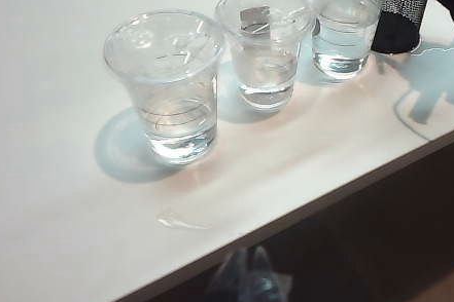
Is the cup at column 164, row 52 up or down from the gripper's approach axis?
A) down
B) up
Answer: A
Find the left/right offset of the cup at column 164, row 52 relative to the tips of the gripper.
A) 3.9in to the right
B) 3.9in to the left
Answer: B
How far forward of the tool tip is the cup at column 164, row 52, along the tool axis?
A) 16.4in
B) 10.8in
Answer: B
